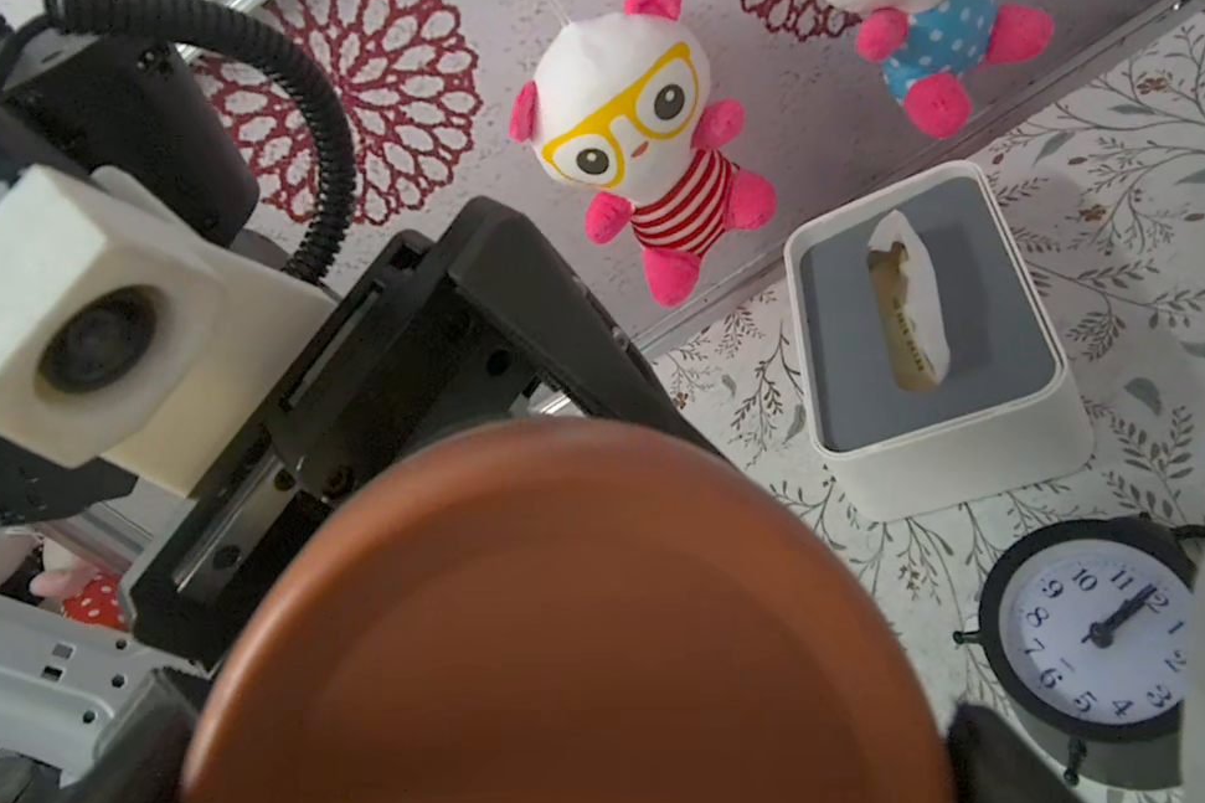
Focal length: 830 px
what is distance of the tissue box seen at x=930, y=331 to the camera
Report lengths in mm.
Approximately 446 millimetres.
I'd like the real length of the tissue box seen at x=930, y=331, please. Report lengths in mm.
close to 188 millimetres
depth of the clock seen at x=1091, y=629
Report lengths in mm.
Roughly 335 millimetres from the viewpoint.
